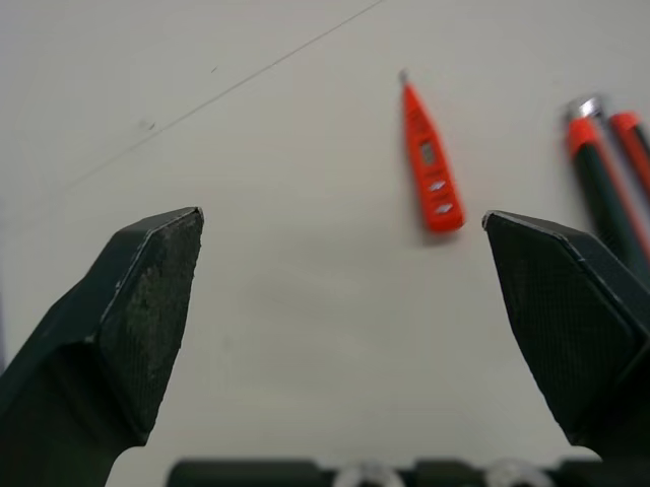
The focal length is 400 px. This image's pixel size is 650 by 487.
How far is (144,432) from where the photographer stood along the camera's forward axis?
67 mm

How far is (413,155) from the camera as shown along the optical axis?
0.763 feet

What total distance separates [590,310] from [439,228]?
0.14 m

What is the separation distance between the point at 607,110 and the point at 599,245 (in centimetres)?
21.0

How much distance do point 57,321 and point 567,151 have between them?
245mm

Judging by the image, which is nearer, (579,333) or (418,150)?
(579,333)

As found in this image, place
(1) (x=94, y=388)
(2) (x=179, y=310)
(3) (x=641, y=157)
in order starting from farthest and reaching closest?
(3) (x=641, y=157) > (2) (x=179, y=310) > (1) (x=94, y=388)

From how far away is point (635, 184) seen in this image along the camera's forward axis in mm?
190

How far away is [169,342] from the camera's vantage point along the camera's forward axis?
7.7cm

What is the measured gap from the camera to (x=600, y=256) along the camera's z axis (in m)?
0.07

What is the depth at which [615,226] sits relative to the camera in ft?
0.59

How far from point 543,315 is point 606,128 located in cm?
20.2

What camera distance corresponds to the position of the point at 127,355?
0.200 ft

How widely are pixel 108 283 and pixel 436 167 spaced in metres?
0.19

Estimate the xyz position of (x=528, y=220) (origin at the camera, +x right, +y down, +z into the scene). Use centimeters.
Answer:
(4.4, -0.5, 8.5)

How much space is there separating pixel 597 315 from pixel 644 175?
0.18 metres

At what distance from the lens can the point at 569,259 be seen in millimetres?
67

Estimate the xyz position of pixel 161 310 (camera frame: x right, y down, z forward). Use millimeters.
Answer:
(-30, 12, 73)

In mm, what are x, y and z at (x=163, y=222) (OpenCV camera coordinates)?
(-32, -4, 78)

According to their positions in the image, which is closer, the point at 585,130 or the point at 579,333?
the point at 579,333

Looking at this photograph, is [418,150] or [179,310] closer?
[179,310]

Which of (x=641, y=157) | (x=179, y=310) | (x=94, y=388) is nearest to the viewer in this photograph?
(x=94, y=388)

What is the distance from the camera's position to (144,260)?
6.6cm
